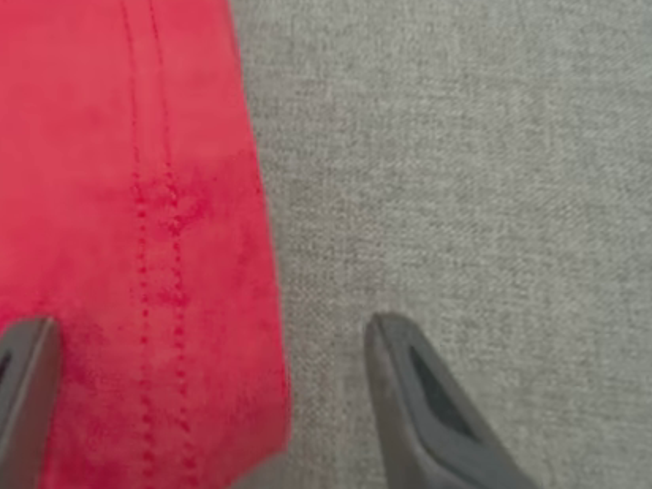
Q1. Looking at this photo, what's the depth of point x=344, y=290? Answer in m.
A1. 0.129

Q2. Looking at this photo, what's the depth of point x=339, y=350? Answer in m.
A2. 0.124

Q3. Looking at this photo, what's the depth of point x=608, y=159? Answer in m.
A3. 0.150

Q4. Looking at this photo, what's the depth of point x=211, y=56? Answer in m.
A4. 0.139

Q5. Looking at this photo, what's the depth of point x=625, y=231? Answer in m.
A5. 0.141

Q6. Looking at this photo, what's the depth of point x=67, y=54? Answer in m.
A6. 0.137

